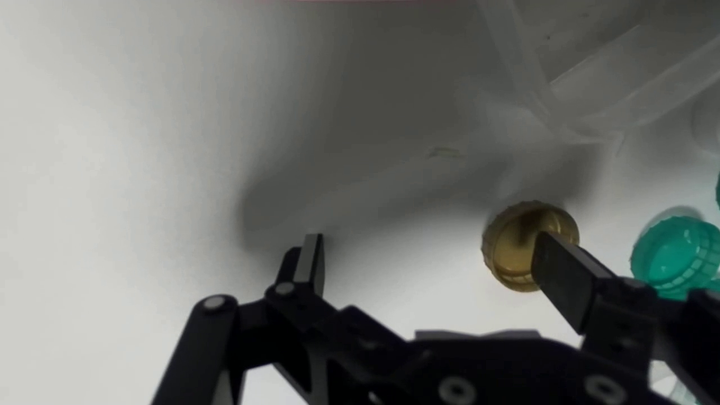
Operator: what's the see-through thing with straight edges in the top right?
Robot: It looks like a clear plastic container, partly out of frame.
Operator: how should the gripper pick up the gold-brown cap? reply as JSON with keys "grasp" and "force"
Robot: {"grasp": "close the fingers on opposite sides of the outer rim", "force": "light"}
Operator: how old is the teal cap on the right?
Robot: can't tell from a photo
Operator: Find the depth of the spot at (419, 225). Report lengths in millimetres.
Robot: 160 mm.
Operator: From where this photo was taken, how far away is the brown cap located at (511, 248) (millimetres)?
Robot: 165 mm.
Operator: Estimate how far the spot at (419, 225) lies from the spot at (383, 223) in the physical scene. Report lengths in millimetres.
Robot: 15 mm.
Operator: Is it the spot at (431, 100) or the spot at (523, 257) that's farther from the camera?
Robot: The spot at (523, 257).
